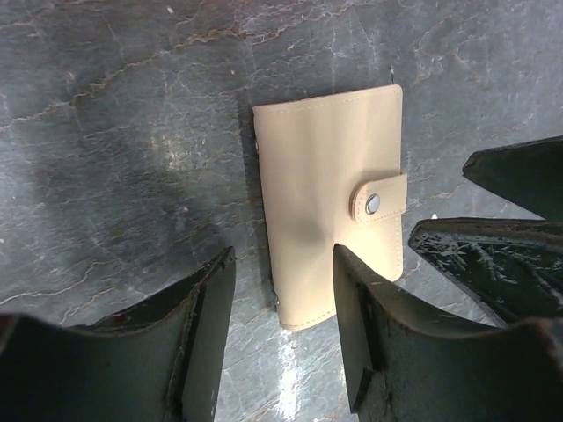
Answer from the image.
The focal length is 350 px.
What's the 3D distance point x=17, y=226 to point x=75, y=264?
around 2.1 centimetres
Depth estimate for point x=76, y=29, please.
around 10.3 centimetres
Farther one, point x=265, y=324 or point x=3, y=238?
point x=265, y=324
which one closer to camera, point x=339, y=243 or point x=17, y=226?
point x=17, y=226
What's the camera's distance to point x=367, y=23?
around 16.4 centimetres
If I'm looking through this camera, how far away is point x=75, y=264?
around 11.8 centimetres
Find the real distance, not the image one, between point x=3, y=238 and point x=339, y=243.
around 12.6 centimetres
Point x=367, y=23 is how far from point x=76, y=29?
around 12.4 centimetres
